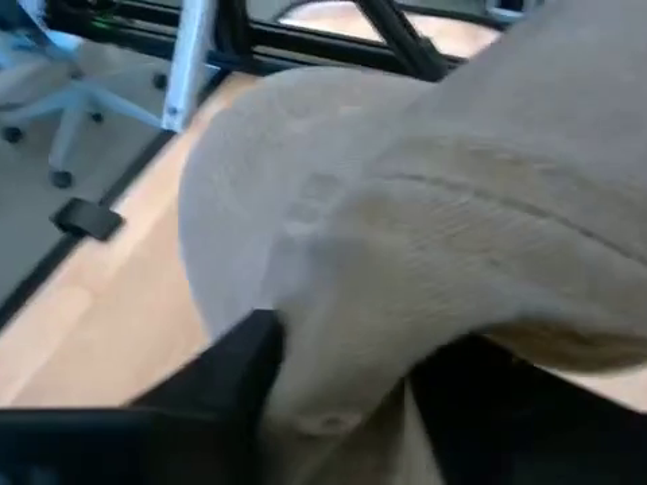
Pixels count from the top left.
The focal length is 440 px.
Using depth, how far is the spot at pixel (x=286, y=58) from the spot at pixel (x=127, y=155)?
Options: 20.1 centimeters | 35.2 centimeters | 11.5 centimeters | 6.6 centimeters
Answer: 20.1 centimeters
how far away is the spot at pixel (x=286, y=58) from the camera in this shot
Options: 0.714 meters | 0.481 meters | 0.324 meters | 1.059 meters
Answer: 0.481 meters
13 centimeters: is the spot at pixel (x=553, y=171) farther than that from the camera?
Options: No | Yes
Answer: No
